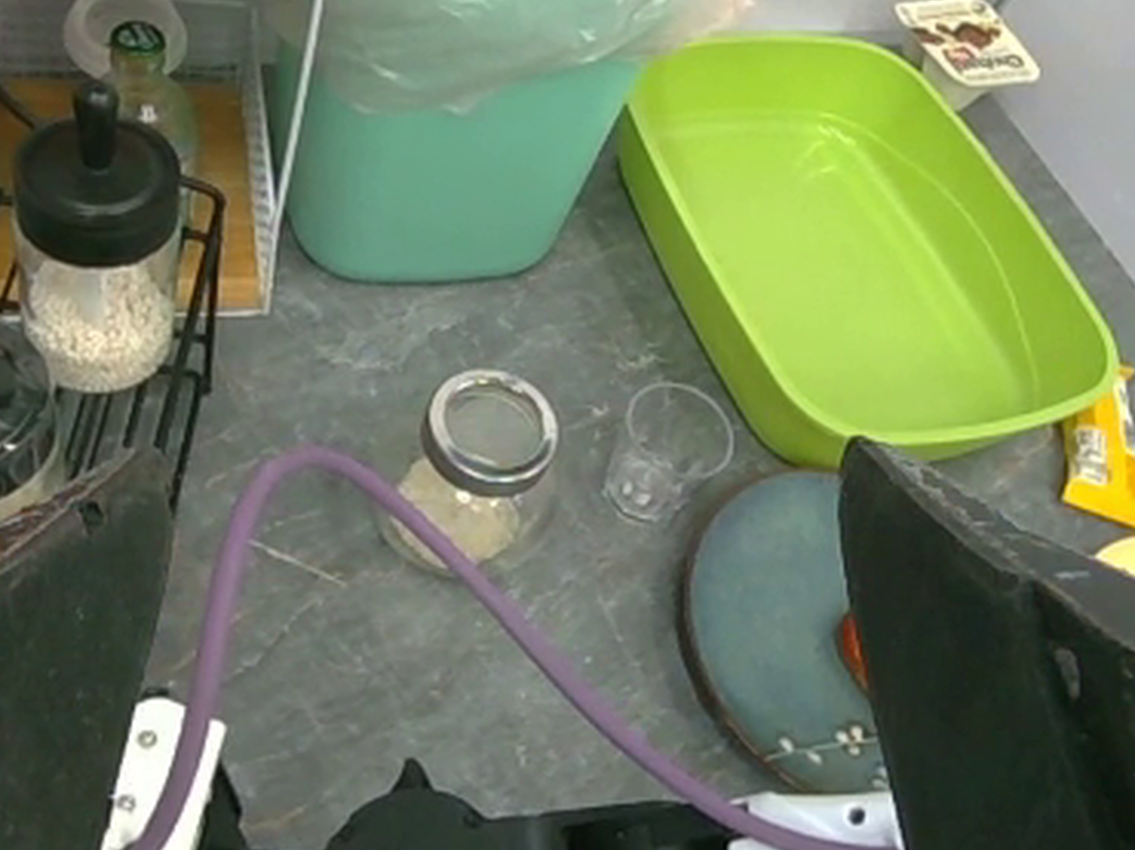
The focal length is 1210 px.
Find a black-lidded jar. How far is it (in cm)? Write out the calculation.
Position in the image: (102, 213)
Edges: (19, 237), (179, 237)
Apparent span = 179 - 19 = 160 px
True span ~ 5.9 cm
Distance from the camera = focal length * true span / apparent span = 1210 * 5.9 / 160 = 44.6 cm
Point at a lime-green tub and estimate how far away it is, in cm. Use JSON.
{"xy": [863, 274], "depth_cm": 89.8}
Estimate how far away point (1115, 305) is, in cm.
95.9
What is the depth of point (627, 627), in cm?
67.5
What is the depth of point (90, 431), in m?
0.657
